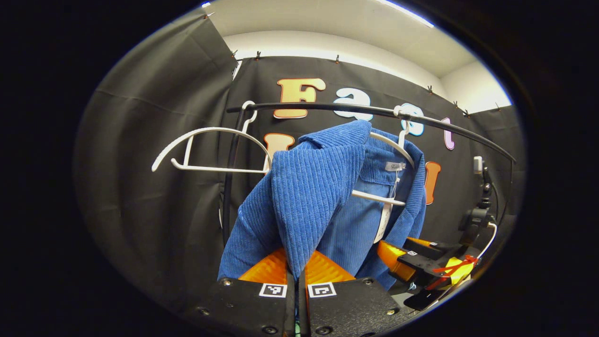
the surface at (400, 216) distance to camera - 225 millimeters
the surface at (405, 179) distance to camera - 233 millimeters
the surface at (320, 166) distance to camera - 113 millimeters
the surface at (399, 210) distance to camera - 238 millimeters
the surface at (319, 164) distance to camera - 113 millimeters
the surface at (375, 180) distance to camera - 225 millimeters
